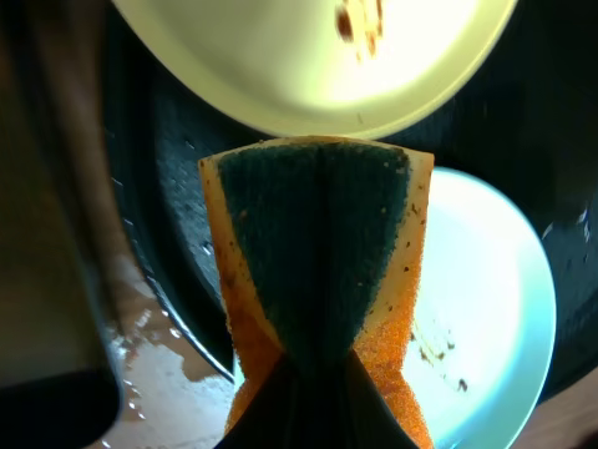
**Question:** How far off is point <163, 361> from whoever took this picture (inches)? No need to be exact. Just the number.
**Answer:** 8

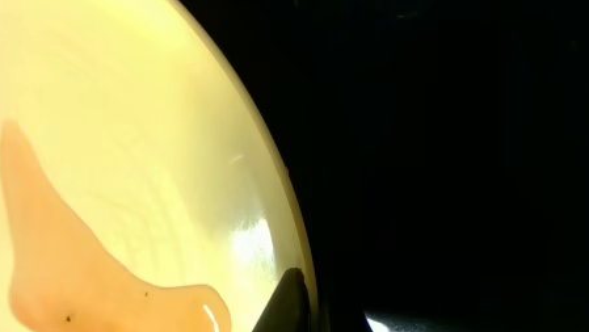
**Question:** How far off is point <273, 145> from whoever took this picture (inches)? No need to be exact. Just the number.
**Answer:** 4

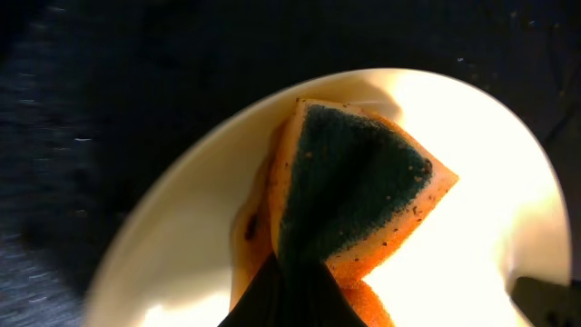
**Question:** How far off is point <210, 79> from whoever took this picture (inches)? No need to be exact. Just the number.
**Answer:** 4

